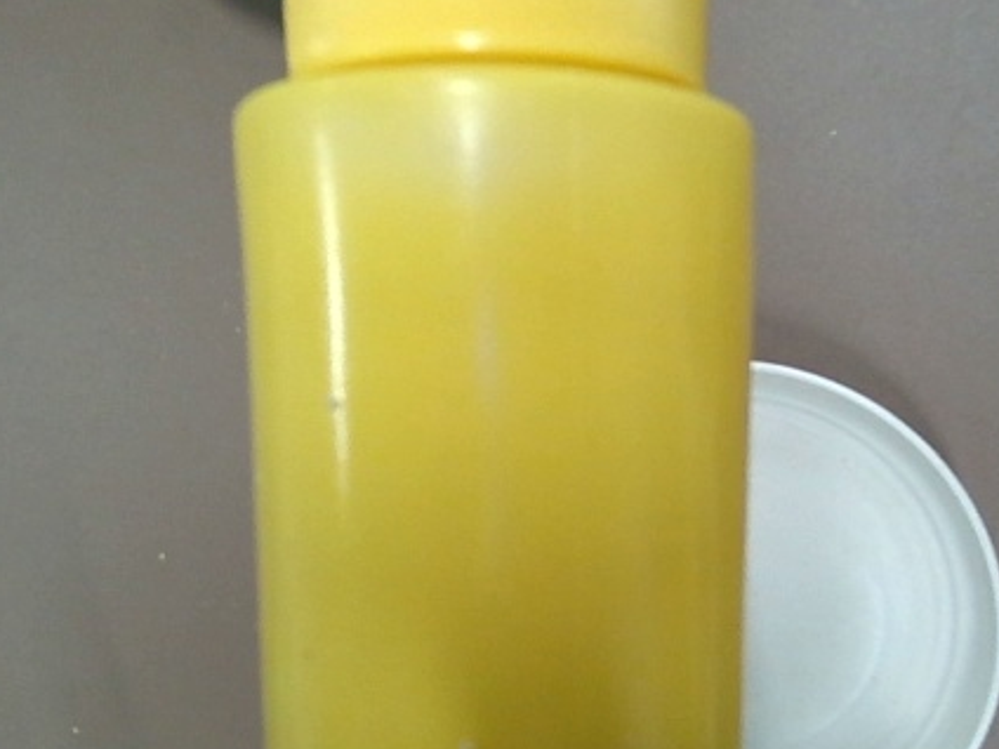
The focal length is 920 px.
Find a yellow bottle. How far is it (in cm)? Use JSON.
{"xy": [498, 175], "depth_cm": 7.2}
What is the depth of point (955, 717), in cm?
32.5
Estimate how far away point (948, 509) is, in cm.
31.3
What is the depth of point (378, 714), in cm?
7.7
